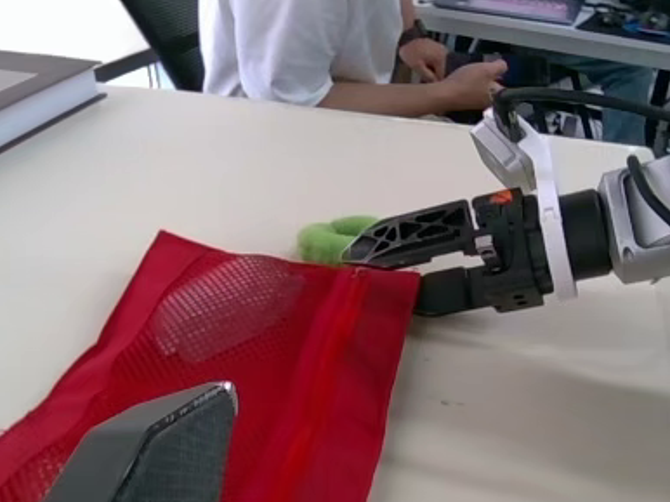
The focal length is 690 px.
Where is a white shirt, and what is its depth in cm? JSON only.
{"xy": [301, 13], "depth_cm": 83.0}
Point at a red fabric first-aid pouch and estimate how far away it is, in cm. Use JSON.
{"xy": [304, 337], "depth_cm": 36.6}
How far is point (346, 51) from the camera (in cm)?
91.3
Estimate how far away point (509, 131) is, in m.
0.351
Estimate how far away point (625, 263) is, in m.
0.330
